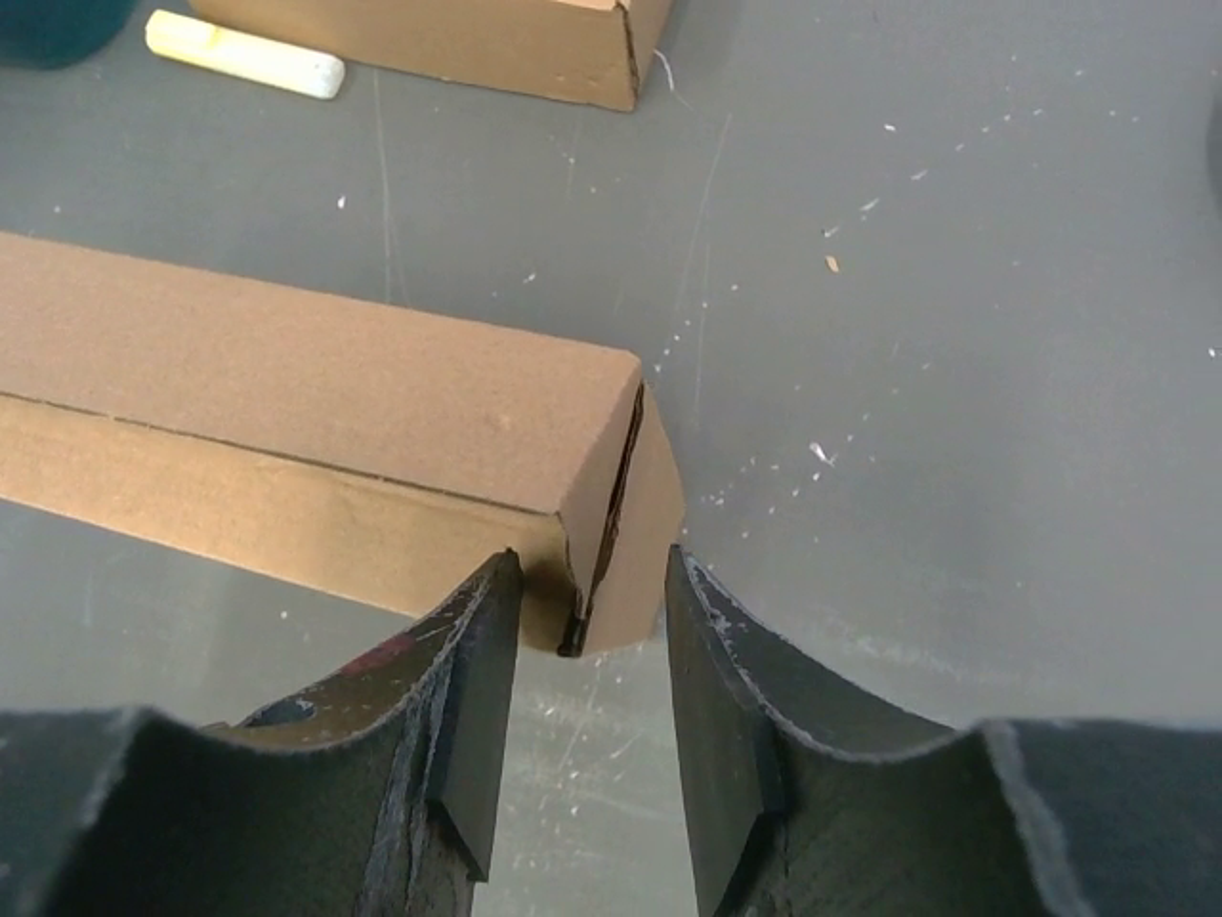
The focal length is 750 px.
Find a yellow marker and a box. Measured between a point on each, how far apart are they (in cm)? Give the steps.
Yellow marker: pixel (176, 37), depth ≈ 40.4 cm
Box: pixel (333, 444), depth ≈ 15.2 cm
Offset in the image plane ≈ 29.2 cm
Depth offset = 40.4 - 15.2 = 25.2 cm
Straight-line distance = √(offset in the image plane² + depth offset²) = √(29.2² + 25.2²) = 38.6 cm
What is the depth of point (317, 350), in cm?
16.5
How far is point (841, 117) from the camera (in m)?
0.36
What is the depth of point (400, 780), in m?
0.06
